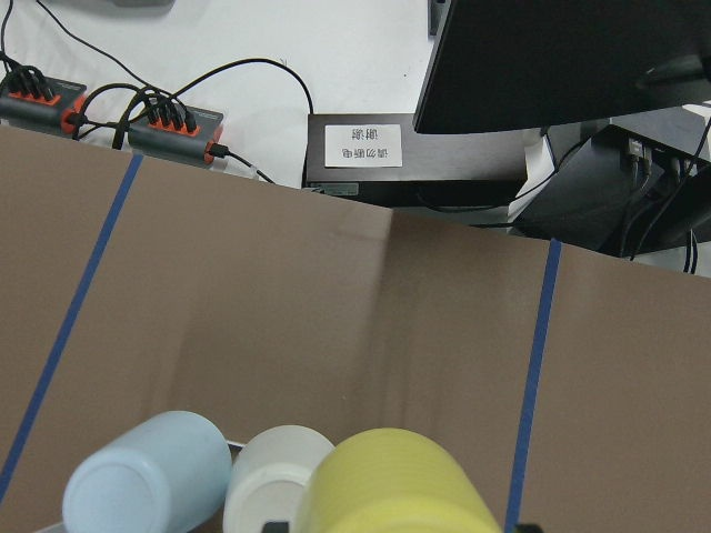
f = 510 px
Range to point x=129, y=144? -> 0.589 m
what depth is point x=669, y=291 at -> 0.456 m
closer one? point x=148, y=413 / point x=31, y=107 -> point x=148, y=413
